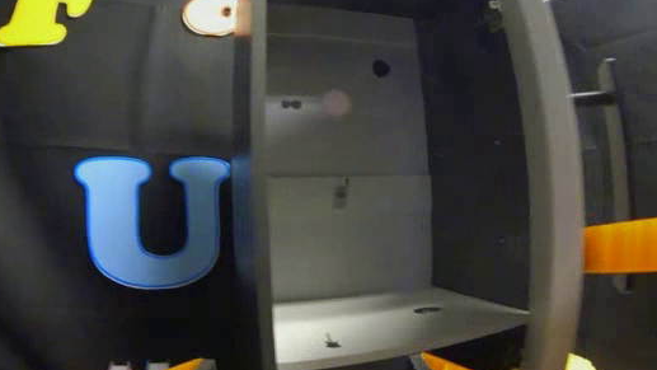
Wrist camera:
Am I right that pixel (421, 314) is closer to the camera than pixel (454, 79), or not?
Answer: yep
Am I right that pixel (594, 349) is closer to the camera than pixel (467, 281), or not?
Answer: nope
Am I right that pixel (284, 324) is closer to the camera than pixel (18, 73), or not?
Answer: yep
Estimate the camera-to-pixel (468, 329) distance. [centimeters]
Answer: 47.4 centimeters
